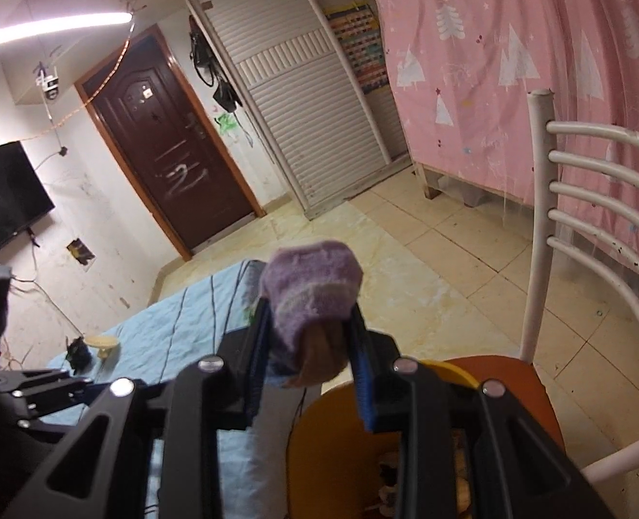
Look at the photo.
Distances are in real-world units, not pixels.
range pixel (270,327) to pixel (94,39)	8.6 ft
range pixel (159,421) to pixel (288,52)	6.8 ft
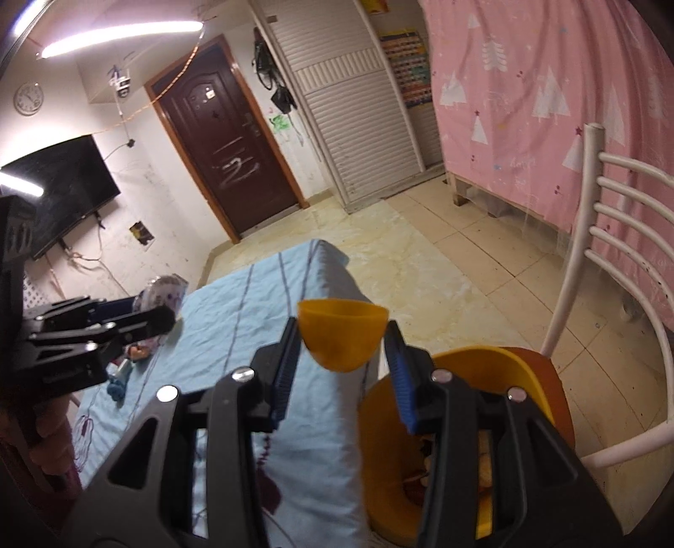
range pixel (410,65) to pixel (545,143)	4.7 ft
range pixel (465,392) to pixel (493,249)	4.6 ft
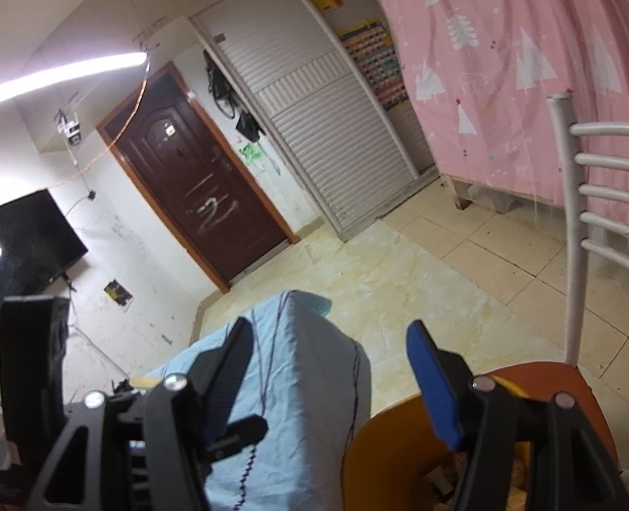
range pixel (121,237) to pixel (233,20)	6.3 ft
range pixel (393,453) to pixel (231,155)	8.1 ft
